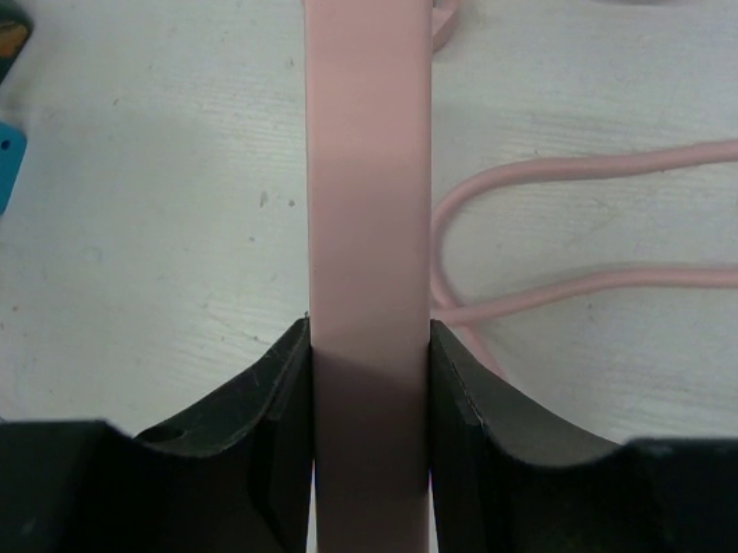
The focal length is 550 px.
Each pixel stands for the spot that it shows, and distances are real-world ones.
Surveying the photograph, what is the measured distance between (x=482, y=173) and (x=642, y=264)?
0.245 feet

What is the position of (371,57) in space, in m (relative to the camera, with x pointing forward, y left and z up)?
(0.119, 0.000, 0.048)

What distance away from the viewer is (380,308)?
12.1cm

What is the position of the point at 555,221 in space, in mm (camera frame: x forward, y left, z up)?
(225, -78, 23)

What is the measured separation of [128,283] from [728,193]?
282 millimetres

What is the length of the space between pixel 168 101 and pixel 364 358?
21.4cm

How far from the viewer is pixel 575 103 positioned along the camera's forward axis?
220mm

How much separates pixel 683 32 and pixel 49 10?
12.39 inches

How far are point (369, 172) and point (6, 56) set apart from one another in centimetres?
28.3

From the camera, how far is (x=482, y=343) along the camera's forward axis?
0.238 metres

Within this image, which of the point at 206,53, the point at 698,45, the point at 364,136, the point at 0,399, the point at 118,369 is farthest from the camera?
the point at 0,399

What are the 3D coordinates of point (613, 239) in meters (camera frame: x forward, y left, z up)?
(0.219, -0.100, 0.015)

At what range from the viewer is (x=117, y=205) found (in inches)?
11.42

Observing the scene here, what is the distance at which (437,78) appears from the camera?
0.775ft

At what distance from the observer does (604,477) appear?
0.136 feet

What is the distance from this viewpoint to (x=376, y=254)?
0.120 m

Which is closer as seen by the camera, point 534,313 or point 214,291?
point 534,313

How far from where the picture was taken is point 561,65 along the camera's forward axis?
0.725 feet

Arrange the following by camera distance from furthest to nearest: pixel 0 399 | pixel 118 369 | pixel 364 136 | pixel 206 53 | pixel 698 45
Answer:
pixel 0 399 > pixel 118 369 > pixel 206 53 > pixel 698 45 > pixel 364 136

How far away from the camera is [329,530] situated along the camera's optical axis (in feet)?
0.409

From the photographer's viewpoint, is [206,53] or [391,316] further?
[206,53]

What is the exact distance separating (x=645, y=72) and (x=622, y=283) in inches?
3.32
